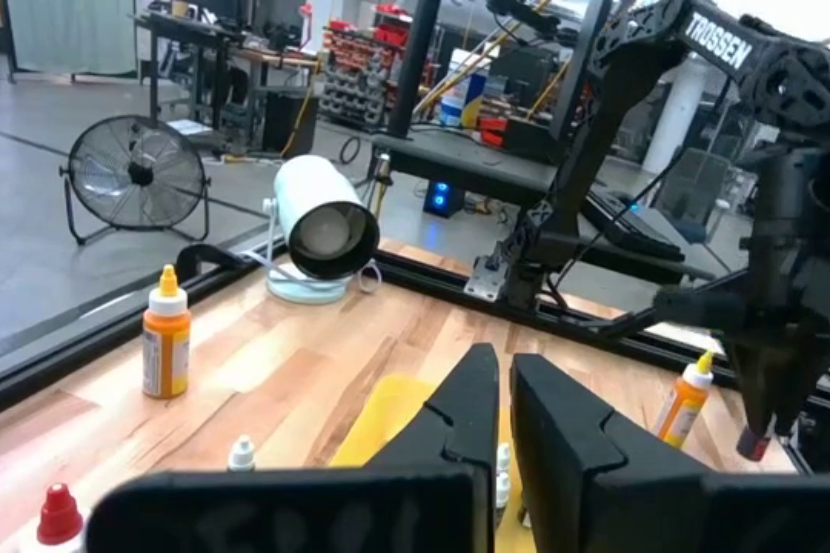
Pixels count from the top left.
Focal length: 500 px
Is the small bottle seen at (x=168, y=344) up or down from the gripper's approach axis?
Down.
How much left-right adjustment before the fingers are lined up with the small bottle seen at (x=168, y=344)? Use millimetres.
261 mm left.
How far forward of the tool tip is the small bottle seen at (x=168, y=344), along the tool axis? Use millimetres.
277 mm.
